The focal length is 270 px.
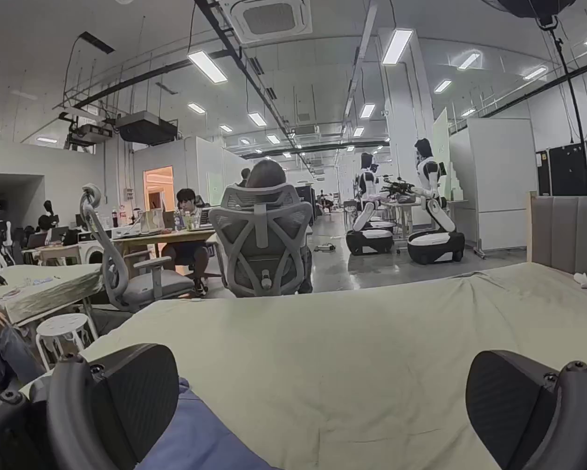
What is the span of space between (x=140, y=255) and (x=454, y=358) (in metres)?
2.174

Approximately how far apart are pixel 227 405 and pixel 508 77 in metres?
9.271

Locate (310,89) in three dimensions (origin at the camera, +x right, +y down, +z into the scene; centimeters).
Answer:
(44.1, -435.7, 720.0)

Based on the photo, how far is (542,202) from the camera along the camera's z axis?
891 millimetres

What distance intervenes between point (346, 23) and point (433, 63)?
2648 millimetres

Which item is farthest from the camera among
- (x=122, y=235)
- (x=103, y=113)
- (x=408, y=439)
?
(x=103, y=113)

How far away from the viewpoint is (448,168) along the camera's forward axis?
3.183 metres

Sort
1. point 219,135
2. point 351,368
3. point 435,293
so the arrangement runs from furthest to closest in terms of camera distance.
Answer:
point 219,135, point 435,293, point 351,368

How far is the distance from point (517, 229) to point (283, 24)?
13.267ft

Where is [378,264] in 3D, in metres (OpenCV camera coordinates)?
(1.071, 0.378, 3.220)

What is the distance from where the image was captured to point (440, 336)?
0.641m

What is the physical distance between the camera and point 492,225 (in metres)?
2.685

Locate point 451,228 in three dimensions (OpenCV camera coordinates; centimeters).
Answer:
(192.2, -6.2, 286.6)

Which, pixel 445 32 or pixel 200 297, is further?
pixel 445 32

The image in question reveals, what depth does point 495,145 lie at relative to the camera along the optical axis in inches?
98.76

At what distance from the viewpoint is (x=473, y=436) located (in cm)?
29.1

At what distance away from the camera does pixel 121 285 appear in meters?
1.437

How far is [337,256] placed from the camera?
4016mm

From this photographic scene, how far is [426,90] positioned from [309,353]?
648.9 cm

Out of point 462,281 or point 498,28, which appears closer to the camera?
point 462,281

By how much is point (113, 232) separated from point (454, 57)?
324.27 inches

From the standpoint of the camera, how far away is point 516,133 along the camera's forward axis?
2.374 m

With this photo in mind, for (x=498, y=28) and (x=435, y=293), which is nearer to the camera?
(x=435, y=293)
